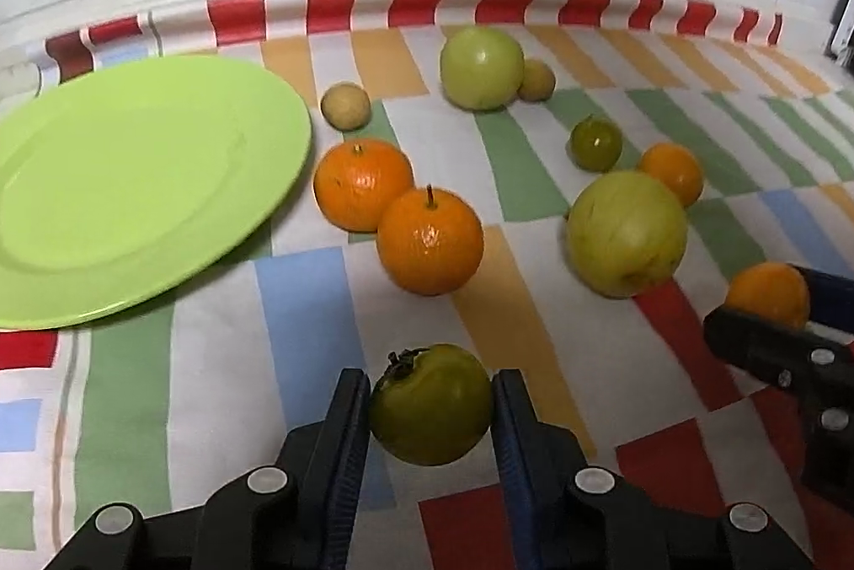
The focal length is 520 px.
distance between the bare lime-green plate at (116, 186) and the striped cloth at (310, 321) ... 131 millimetres
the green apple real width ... 48 millimetres
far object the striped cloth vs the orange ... The striped cloth
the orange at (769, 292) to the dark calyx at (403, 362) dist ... 120 millimetres
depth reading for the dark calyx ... 110 millimetres
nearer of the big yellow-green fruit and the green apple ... The big yellow-green fruit
